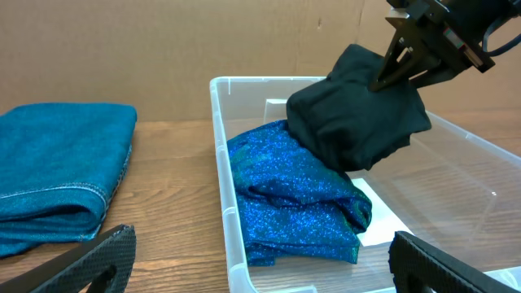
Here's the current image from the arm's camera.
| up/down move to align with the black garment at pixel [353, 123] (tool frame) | down 3.5 cm |
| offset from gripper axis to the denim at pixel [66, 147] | left 27.5 cm / down 9.0 cm |
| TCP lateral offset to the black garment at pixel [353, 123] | right 10.4 cm |
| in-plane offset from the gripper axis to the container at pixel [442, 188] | right 22.6 cm / down 11.8 cm |
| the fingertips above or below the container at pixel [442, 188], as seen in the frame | below |
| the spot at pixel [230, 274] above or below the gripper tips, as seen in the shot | below |
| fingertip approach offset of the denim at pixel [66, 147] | 25.9 cm |
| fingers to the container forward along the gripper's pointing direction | 20.2 cm |
